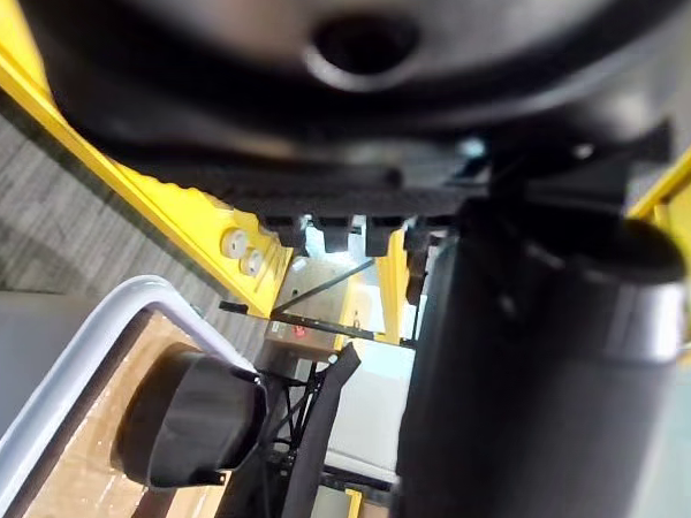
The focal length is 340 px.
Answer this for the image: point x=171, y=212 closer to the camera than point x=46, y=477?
Nope.
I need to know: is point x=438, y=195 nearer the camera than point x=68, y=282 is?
Yep.
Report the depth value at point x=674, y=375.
Roughly 4.2cm.
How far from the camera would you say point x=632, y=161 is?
Point x=632, y=161 sits about 4.6cm away.
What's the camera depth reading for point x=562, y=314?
Maybe 4.3cm.
